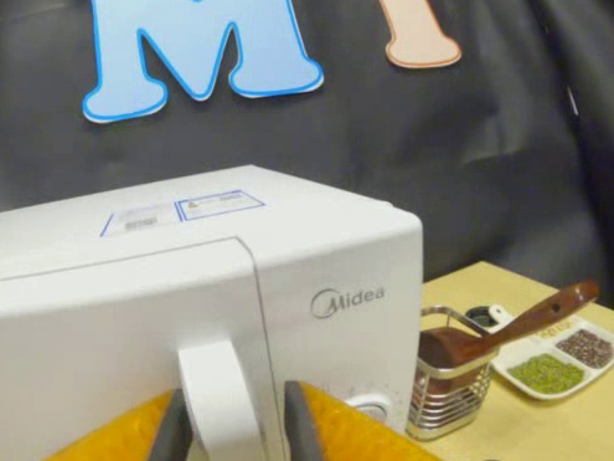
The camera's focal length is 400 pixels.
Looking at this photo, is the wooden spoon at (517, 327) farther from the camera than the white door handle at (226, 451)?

Yes.

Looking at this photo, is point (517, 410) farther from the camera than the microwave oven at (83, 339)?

Yes.

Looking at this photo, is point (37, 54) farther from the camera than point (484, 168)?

No.

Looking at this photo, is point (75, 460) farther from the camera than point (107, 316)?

No.

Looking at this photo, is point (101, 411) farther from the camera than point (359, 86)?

No.

